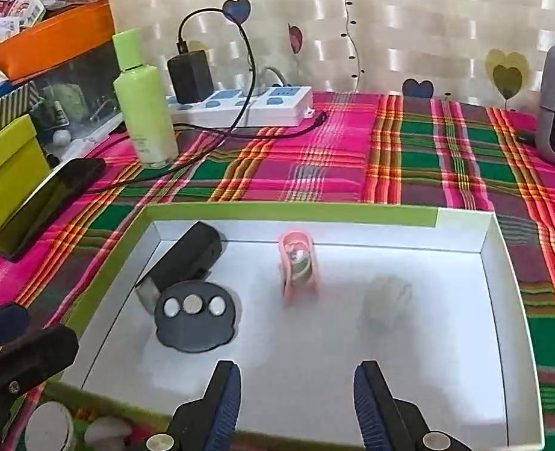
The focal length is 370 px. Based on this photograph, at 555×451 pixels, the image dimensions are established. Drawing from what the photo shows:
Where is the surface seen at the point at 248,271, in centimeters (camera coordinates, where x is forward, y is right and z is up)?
(24.1, -1.9, -3.0)

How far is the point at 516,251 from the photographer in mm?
222

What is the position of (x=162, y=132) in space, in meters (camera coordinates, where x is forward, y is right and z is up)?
(0.369, -0.120, 0.100)

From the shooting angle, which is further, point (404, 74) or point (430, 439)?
point (404, 74)

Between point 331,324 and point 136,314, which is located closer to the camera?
point 331,324

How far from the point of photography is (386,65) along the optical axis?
469mm

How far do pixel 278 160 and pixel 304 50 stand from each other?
0.821 ft

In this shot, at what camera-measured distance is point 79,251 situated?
295 millimetres

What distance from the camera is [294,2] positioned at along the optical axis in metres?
0.463

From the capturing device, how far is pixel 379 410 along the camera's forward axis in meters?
0.087

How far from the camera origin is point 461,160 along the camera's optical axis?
0.320 metres

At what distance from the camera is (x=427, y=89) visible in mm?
461

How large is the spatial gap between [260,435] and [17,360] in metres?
0.098

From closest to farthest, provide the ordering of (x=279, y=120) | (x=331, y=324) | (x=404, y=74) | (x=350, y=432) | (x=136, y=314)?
(x=350, y=432) → (x=331, y=324) → (x=136, y=314) → (x=279, y=120) → (x=404, y=74)

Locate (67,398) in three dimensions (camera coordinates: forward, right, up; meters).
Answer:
(0.158, -0.114, -0.087)

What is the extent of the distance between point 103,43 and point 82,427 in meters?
0.554

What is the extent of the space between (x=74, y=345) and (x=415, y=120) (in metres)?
0.404

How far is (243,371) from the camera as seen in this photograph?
185mm

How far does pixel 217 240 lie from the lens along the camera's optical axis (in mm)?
242

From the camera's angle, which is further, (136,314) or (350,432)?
(136,314)

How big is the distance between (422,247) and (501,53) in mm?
385

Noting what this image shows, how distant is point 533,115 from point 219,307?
0.487 meters

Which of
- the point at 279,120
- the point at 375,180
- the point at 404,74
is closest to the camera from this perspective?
the point at 375,180
